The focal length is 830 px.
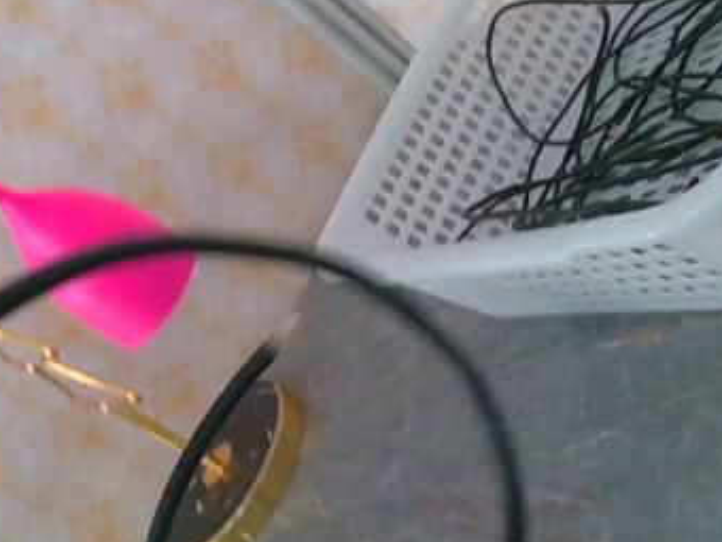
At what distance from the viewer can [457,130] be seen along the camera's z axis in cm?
50.5

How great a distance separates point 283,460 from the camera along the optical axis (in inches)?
22.11

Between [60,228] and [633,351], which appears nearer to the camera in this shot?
[633,351]

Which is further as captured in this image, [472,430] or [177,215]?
[177,215]

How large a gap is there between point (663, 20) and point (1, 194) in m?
0.392

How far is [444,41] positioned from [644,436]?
0.867ft

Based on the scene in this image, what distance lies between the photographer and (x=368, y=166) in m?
0.481

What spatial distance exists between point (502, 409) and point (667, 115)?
0.565ft

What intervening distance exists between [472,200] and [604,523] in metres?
0.210

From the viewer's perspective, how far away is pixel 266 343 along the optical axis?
76.0cm

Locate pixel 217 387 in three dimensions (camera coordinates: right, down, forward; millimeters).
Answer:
(-135, 110, 768)

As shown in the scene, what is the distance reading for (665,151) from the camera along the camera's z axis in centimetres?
43.1

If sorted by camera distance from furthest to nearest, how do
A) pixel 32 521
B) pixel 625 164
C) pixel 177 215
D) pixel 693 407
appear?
pixel 177 215
pixel 32 521
pixel 625 164
pixel 693 407

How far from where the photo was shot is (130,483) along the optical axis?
720 millimetres

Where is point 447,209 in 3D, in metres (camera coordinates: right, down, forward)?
(0.048, -0.035, 0.491)

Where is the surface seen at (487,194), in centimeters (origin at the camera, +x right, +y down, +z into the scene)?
(7.2, -4.4, 50.3)

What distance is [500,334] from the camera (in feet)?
1.567

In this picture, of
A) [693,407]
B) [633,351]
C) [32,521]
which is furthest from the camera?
[32,521]

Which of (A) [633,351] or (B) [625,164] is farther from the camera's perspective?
(B) [625,164]

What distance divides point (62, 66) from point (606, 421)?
553mm

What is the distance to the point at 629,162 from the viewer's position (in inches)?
17.93

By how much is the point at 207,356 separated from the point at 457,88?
0.374 meters

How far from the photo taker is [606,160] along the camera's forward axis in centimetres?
47.0
